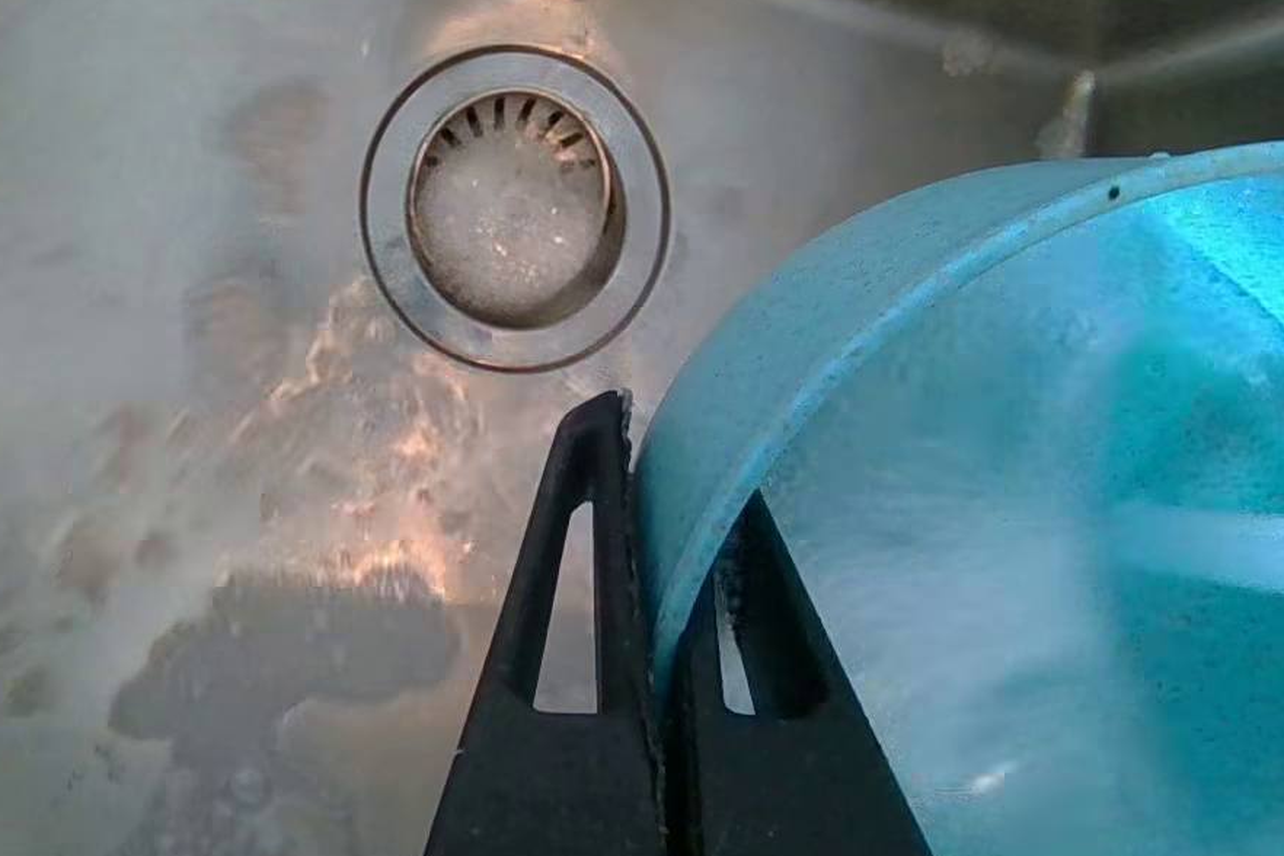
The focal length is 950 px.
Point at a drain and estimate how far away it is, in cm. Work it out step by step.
Location: (516, 194)
Edges: (513, 50), (513, 369)
Apparent span = 369 − 50 = 319 px
Real span ≈ 11.2 cm
Depth = focal length × real span / apparent span = 950 × 11.2 / 319 = 33.4 cm
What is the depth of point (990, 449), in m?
0.150
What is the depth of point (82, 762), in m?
0.325
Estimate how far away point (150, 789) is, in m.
0.334
